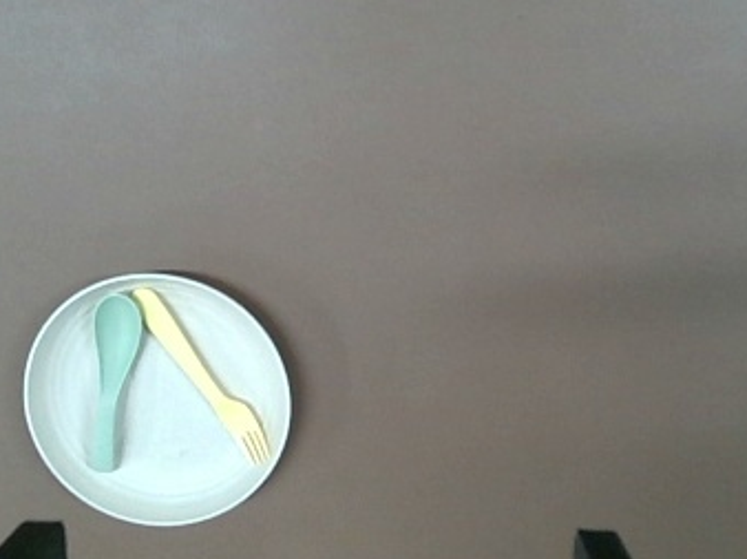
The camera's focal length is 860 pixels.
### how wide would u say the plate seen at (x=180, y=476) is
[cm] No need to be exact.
approx. 20 centimeters

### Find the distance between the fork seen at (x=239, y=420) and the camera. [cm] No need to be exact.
approx. 65 centimeters

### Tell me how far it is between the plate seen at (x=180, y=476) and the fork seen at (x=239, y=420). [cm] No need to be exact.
approx. 7 centimeters

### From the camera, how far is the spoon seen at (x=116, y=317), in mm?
approx. 626 millimeters

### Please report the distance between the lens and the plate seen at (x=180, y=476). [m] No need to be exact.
approx. 0.67 meters

